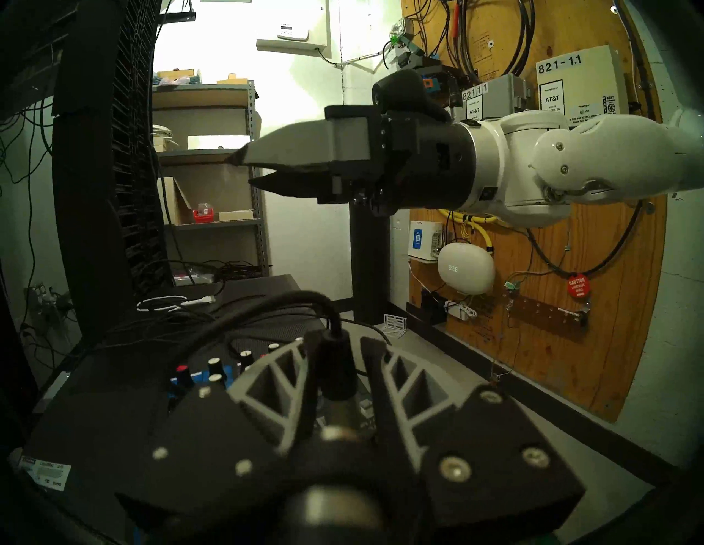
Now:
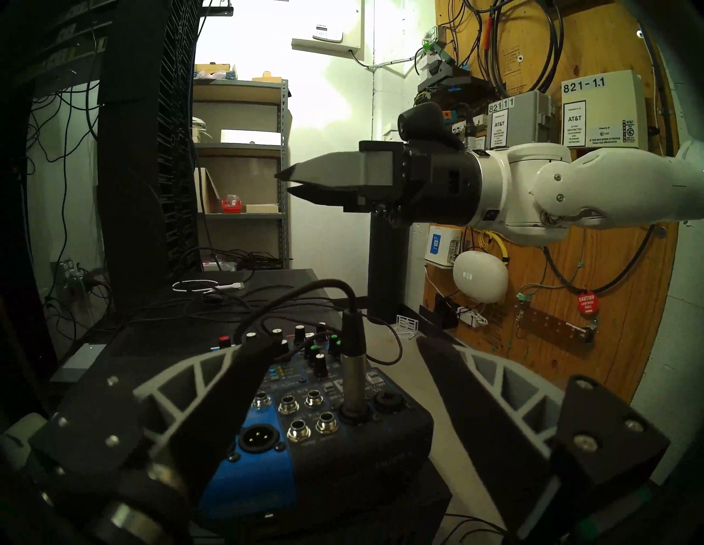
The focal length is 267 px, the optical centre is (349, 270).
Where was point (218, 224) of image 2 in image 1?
[189, 234]
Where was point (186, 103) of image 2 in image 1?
[145, 108]
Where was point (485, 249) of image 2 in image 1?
[468, 239]
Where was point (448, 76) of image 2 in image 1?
[418, 66]
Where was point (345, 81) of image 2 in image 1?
[313, 80]
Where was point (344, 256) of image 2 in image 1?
[327, 257]
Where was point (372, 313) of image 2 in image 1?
[358, 315]
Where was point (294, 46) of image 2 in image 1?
[259, 47]
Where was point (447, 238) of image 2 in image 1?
[429, 232]
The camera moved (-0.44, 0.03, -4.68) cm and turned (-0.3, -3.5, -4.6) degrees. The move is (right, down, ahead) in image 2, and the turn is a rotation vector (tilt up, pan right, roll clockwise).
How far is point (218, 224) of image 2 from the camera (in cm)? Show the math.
Same point in image 1: (189, 234)
Lens distortion: too large to triangulate
Depth: about 169.9 cm
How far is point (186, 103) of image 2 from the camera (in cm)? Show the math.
Same point in image 1: (145, 108)
Lens distortion: too large to triangulate
Depth: about 66.3 cm
